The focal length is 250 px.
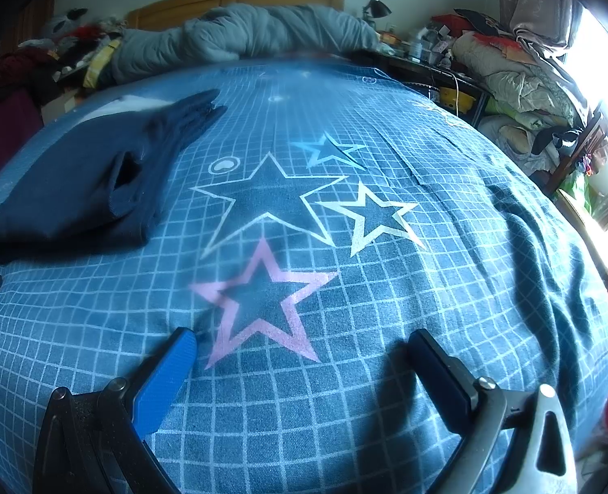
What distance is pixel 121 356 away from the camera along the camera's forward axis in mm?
86

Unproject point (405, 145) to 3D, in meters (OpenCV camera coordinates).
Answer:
(0.111, -0.113, 0.245)

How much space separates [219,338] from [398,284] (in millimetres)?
91

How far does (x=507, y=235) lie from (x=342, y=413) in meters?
0.187

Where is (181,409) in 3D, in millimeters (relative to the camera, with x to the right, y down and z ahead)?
(-48, 63, 74)

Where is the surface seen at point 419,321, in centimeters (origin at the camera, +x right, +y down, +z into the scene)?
(5.6, 3.5, 10.8)

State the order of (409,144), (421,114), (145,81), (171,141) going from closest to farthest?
1. (171,141)
2. (409,144)
3. (421,114)
4. (145,81)

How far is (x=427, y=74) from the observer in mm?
962

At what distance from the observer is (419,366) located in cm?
8.5

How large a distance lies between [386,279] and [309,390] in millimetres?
68

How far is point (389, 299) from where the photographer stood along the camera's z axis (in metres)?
0.116

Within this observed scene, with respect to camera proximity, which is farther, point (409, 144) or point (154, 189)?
point (409, 144)

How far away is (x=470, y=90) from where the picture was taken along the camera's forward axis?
945 mm

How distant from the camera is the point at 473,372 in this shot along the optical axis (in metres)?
0.088

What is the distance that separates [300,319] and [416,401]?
0.063 meters

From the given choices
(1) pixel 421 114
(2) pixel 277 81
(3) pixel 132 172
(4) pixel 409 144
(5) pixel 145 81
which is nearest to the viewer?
(3) pixel 132 172

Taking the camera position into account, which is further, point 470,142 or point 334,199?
point 470,142

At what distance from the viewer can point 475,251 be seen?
0.469ft

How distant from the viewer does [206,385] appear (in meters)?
0.083

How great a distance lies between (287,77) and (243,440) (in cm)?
65.1

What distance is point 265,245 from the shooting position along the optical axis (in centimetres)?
13.5

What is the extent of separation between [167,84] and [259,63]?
35.3cm

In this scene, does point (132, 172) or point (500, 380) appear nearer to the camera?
point (500, 380)
